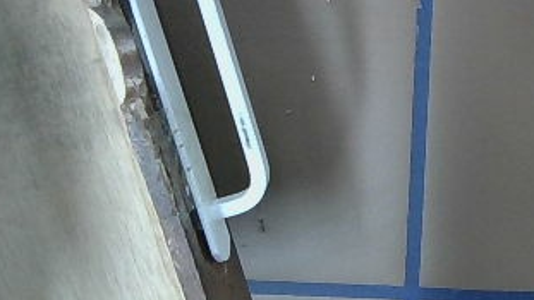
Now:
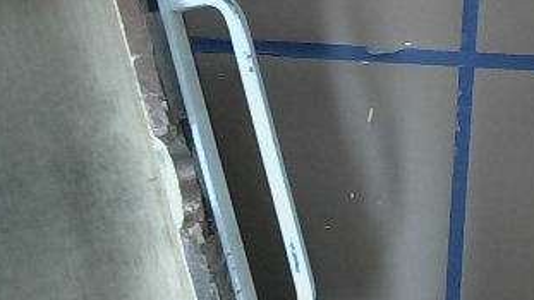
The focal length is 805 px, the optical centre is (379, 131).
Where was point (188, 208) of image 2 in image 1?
[129, 83]
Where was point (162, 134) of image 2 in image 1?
[96, 6]
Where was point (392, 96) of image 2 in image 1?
out of view
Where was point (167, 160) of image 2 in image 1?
[106, 35]
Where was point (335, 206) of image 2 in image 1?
[296, 89]
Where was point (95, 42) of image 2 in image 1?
out of view
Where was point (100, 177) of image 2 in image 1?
[42, 59]
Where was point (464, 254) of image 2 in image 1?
[428, 134]
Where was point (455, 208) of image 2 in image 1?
[419, 88]
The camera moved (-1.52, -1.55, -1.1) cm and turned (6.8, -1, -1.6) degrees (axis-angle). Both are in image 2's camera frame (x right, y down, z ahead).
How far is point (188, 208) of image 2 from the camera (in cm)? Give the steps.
Match in image 1: (129, 83)
Lens distortion: small
With the camera's turn undone = (129, 83) rotated by (-6.8, 1, 1.6) degrees = (145, 172)
Disparity in x = 145 - 188 = -43 px
Pixels from centre = 145 - 379 = -234 px
Depth = (focal length · move right - pixels from centre · move ahead) / disparity = (805 · (-1.52) - (-234) · (-1.1)) / (-43) = (-1223.6 - 257.4) / (-43) = -1481 / (-43) = 34.4 cm
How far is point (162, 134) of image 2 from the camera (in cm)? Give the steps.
Match in image 1: (96, 6)
Lens distortion: small
With the camera's turn undone = (96, 6) rotated by (-6.8, 1, 1.6) degrees = (117, 95)
Disparity in x = 117 - 162 = -45 px
Pixels from centre = 117 - 379 = -262 px
Depth = (focal length · move right - pixels from centre · move ahead) / disparity = (805 · (-1.52) - (-262) · (-1.1)) / (-45) = (-1223.6 - 288.2) / (-45) = -1511.8 / (-45) = 33.6 cm
